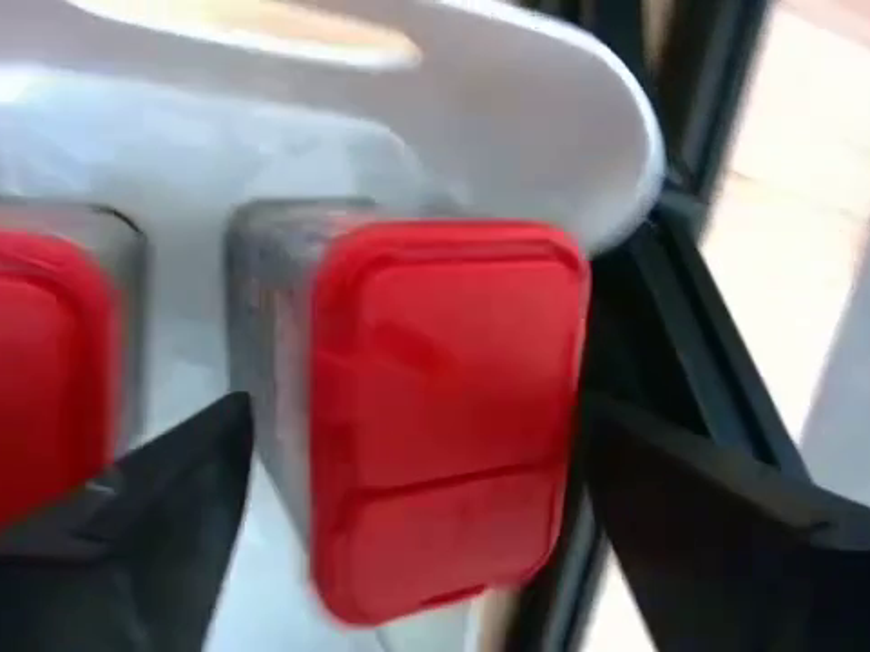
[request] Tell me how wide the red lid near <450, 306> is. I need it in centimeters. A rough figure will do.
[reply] 4 centimeters
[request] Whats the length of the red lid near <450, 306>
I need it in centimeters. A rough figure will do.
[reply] 6 centimeters
